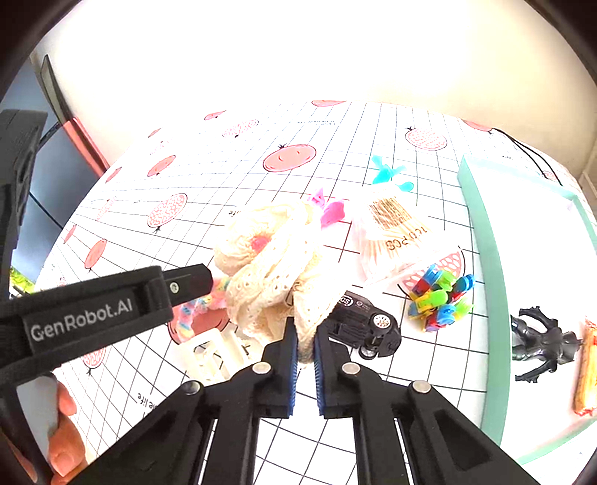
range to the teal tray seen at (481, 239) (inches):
6.1
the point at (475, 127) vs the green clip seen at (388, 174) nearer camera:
green clip seen at (388, 174)
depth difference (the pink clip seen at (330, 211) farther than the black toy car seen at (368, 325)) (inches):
2.7
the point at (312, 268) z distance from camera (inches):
4.7
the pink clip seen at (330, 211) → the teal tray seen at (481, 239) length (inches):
5.5
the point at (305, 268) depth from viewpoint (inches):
4.8
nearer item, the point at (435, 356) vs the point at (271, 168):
point at (435, 356)
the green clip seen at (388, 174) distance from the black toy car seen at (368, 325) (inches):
6.4
